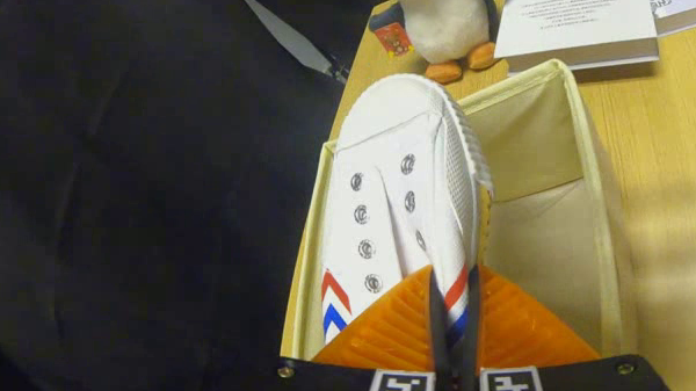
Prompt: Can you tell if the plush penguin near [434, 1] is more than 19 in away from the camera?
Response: no

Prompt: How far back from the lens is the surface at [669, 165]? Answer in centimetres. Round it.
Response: about 24 cm

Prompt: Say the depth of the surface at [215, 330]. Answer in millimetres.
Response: about 794 mm

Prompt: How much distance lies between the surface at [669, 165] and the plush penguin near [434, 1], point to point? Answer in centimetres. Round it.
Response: about 33 cm

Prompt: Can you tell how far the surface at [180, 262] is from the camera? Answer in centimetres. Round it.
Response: about 77 cm

